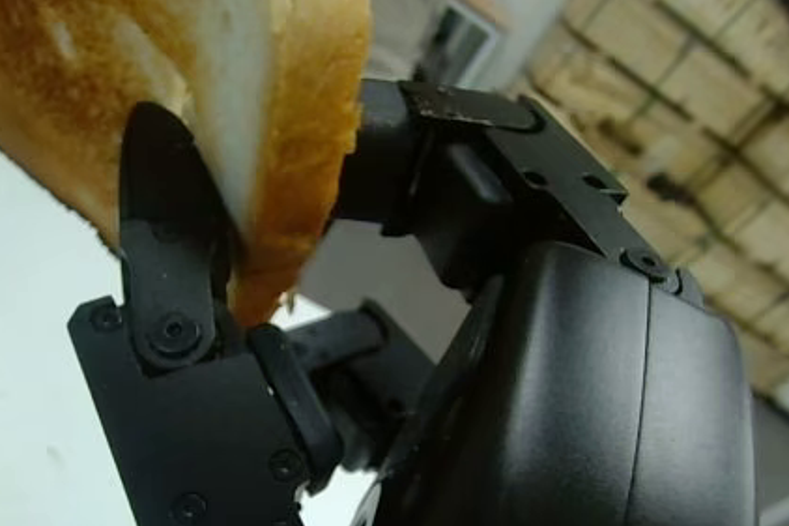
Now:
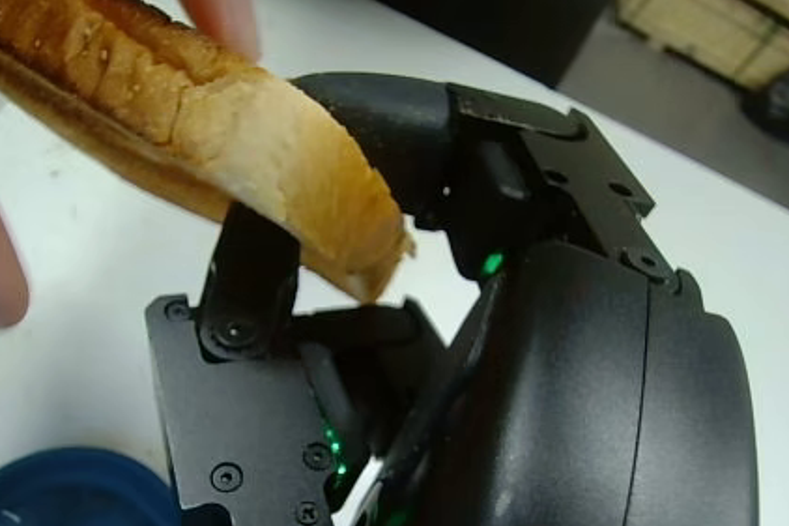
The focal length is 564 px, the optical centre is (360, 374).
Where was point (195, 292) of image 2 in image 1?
out of view
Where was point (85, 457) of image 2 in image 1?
out of view
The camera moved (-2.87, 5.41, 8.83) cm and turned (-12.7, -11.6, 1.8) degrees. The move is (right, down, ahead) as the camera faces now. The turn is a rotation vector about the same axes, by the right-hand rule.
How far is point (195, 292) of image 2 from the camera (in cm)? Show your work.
Match in image 1: out of view, so can't triangulate
Depth by eye: about 24.2 cm
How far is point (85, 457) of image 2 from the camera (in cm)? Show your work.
Match in image 1: out of view, so can't triangulate
Depth by eye: about 18.3 cm
